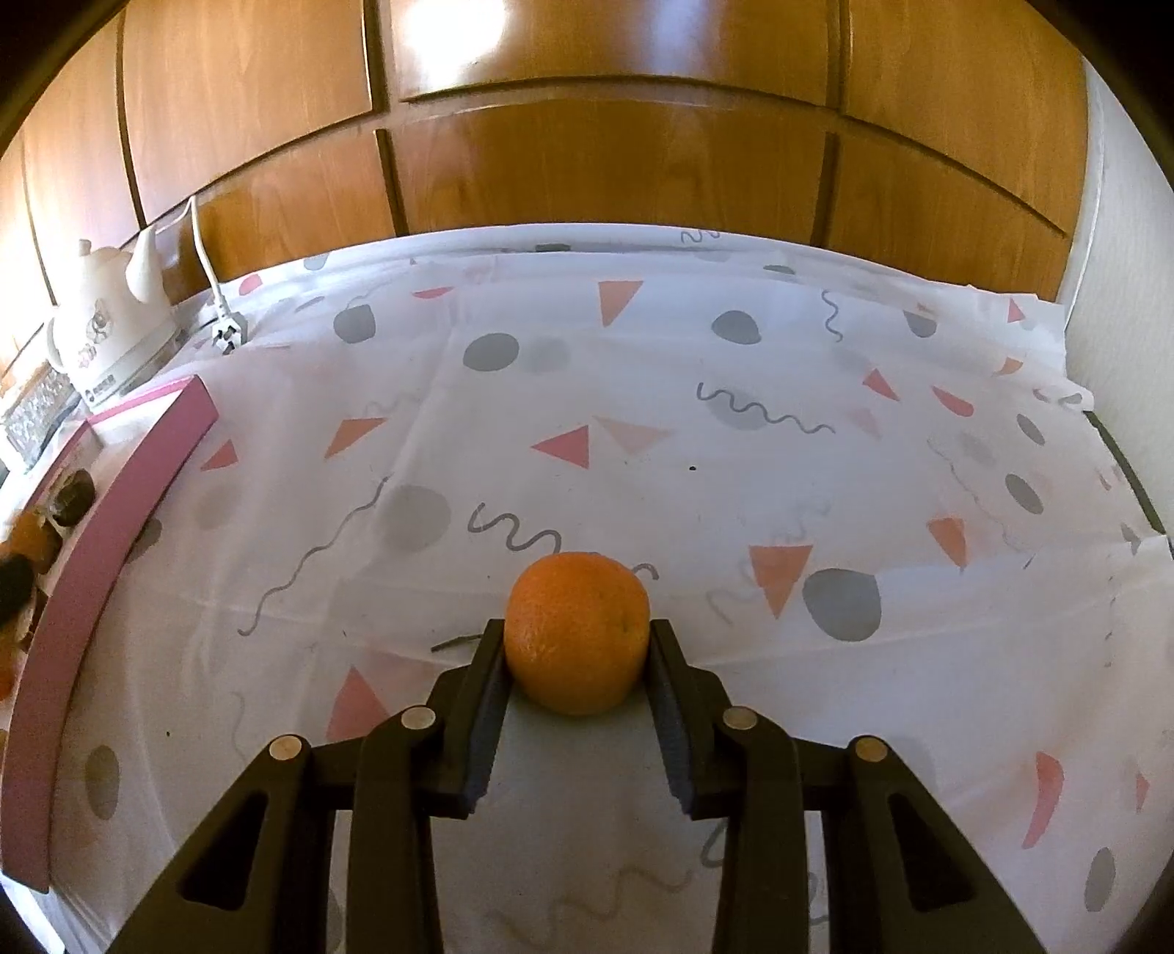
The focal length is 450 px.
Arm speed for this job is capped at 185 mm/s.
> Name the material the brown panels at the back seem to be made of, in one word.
Wood
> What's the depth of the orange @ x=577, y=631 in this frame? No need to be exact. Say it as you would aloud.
ten centimetres
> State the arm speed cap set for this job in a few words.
185 mm/s
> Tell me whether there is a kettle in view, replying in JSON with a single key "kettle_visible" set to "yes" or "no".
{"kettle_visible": "yes"}
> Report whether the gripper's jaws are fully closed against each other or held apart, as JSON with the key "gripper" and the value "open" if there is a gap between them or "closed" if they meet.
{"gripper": "open"}
